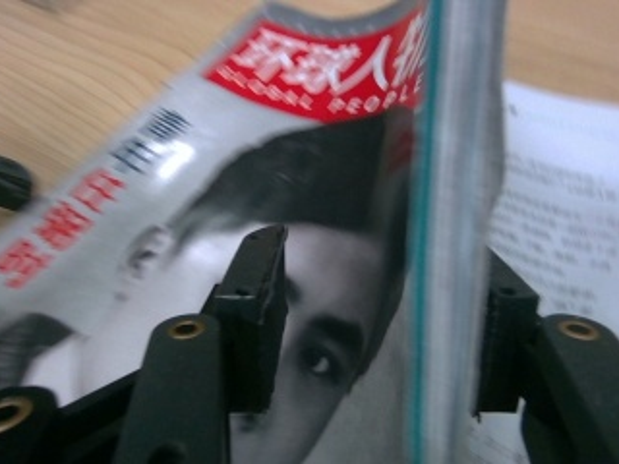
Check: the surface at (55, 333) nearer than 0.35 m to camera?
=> Yes
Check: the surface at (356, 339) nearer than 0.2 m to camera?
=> Yes
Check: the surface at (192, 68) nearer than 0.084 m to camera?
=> No
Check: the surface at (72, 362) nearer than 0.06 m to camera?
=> No
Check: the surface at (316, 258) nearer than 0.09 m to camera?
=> No
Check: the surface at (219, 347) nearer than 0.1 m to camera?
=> Yes
